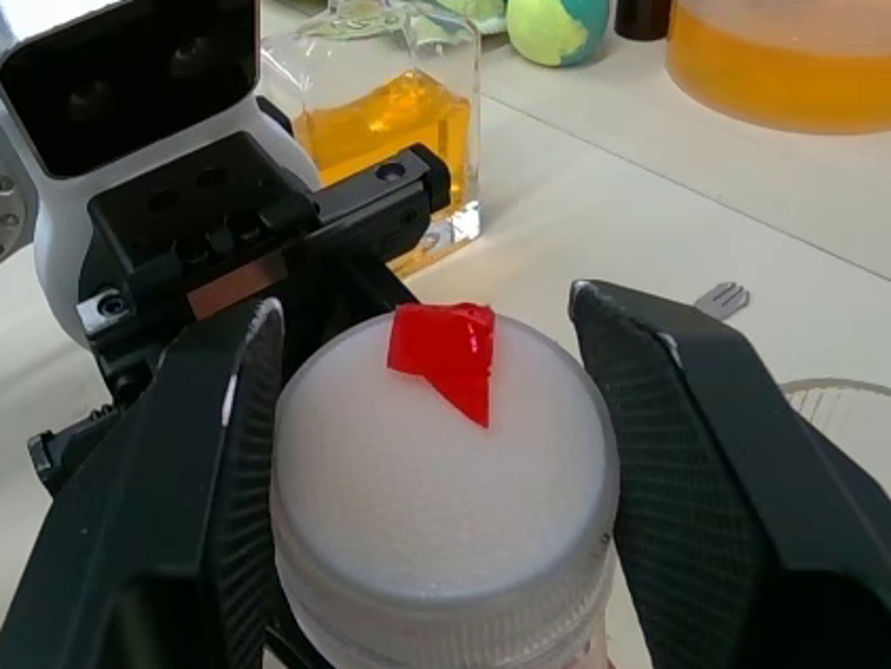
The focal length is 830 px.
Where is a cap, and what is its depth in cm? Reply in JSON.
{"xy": [445, 559], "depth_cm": 7.7}
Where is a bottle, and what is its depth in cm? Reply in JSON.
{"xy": [375, 79], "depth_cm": 33.6}
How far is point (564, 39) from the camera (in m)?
0.514
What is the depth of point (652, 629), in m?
0.082
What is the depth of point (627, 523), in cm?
8.7
